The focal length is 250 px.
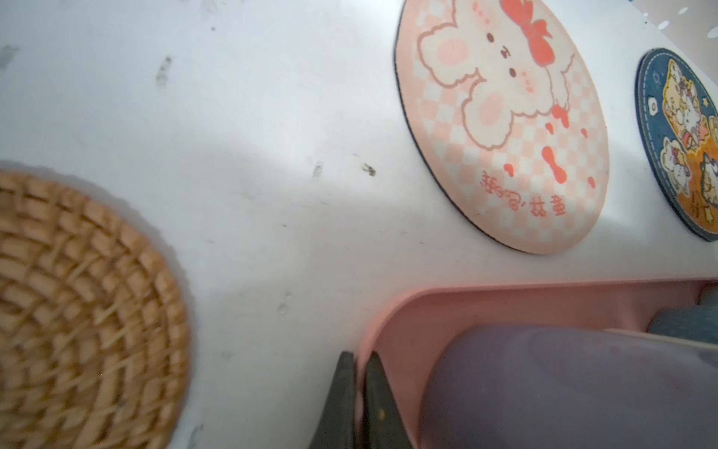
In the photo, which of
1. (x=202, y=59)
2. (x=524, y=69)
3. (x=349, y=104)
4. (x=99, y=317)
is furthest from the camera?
(x=524, y=69)

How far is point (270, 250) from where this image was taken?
0.304 ft

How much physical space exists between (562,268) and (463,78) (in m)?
0.121

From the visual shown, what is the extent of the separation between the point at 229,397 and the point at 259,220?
5.5cm

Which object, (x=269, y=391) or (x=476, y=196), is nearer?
(x=269, y=391)

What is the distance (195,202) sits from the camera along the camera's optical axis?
3.40 inches

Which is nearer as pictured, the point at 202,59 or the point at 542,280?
the point at 202,59

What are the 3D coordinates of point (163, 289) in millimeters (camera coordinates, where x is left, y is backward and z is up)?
(60, -78, -20)

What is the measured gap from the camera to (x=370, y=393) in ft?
0.238

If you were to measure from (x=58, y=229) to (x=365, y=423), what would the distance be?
104 millimetres

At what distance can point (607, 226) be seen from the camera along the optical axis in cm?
17.6

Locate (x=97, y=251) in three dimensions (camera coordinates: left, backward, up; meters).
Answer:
(0.076, -0.074, -0.009)

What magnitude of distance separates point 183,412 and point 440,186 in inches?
5.06

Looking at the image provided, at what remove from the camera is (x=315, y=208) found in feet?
0.334

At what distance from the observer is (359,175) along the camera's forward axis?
0.112 meters

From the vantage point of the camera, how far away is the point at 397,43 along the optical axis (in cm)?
12.9

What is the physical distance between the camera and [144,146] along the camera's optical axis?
0.083 meters

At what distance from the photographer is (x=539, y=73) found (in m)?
0.170

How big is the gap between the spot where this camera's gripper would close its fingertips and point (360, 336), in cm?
0.8

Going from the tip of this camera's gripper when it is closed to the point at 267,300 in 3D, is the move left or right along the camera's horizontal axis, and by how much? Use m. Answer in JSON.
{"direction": "left", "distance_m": 0.032}

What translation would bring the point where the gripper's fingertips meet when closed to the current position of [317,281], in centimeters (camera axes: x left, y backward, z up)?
(1.6, -0.2, 2.8)

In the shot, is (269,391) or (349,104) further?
(349,104)

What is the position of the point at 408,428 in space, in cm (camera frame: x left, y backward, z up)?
(-2.1, -10.2, -7.9)

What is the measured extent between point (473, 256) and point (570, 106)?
0.456ft

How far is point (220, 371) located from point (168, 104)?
0.284 ft

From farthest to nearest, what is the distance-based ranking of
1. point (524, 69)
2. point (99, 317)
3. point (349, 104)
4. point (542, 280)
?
point (524, 69) → point (542, 280) → point (349, 104) → point (99, 317)

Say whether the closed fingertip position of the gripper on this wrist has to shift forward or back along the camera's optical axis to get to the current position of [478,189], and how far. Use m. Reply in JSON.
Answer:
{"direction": "forward", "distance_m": 0.039}
